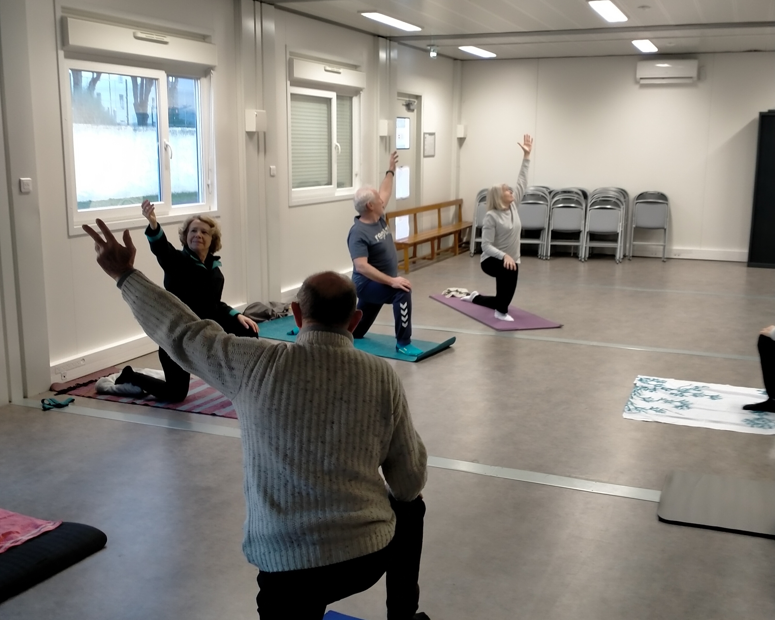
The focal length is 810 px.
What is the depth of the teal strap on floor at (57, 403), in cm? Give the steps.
Edges: (41, 404), (74, 400)
Physical span ≈ 19.7 cm
Span in the image = √((74 − 41)² + (404 − 400)²) = 33 px
Distance = focal length × physical span ÷ span in the image = 810 × 19.7 ÷ 33 = 483.5 cm
